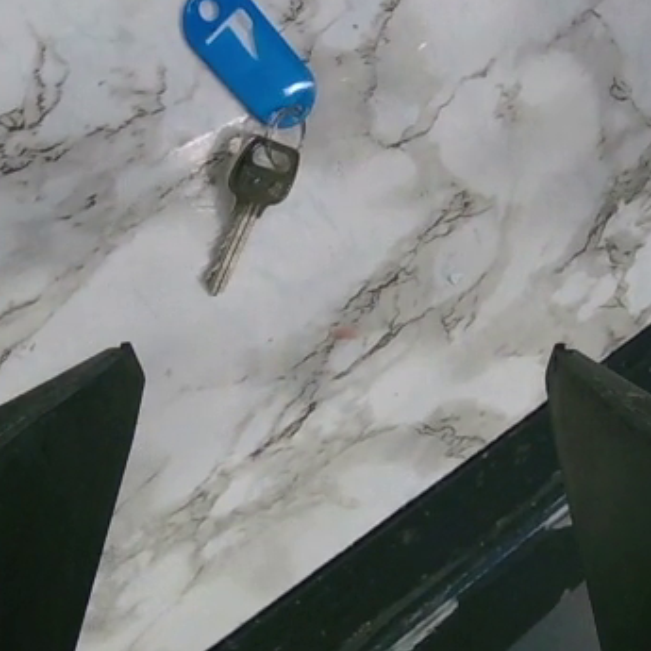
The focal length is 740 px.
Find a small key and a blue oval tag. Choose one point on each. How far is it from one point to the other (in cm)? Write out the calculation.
Small key: pixel (265, 166), depth ≈ 23.2 cm
Blue oval tag: pixel (236, 40), depth ≈ 21.7 cm
Offset in the image plane ≈ 3.6 cm
Depth offset = 23.2 − 21.7 = 1.5 cm
Distance = √(offset in the image plane² + depth offset²) = √(3.6² + 1.5²) = 3.9 cm
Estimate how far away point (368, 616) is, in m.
0.323
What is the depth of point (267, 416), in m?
0.264
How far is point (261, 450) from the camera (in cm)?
26.7
